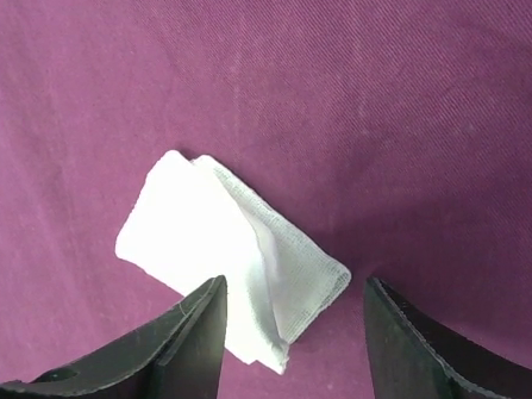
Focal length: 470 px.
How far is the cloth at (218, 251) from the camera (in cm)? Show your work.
Actual size ~ 7.8 cm
Edges: (143, 188), (307, 326)
Apparent size = sqrt((307 - 143)**2 + (326 - 188)**2) = 214 px
Depth = focal length * actual size / apparent size = 470 * 7.8 / 214 = 17.1 cm
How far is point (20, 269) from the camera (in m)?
0.237
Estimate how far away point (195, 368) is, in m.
0.103
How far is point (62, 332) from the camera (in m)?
0.244
